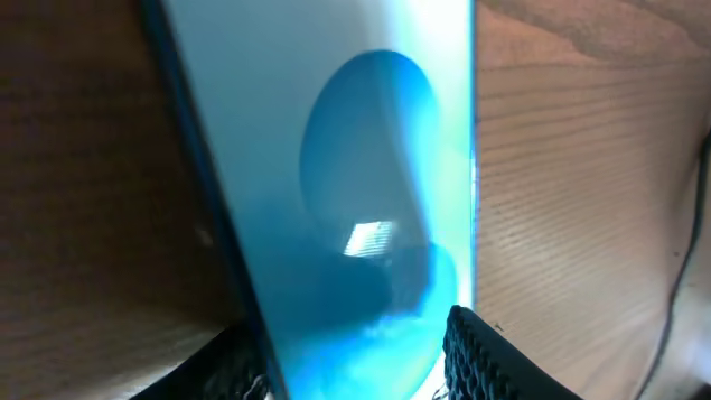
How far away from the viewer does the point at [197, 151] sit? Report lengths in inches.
2.8 inches
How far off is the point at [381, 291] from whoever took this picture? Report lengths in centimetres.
9.7 centimetres
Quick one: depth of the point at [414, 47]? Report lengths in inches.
3.3 inches
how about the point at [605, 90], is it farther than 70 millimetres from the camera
yes
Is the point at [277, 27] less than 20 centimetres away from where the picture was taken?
yes
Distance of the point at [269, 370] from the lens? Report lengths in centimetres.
9.1 centimetres
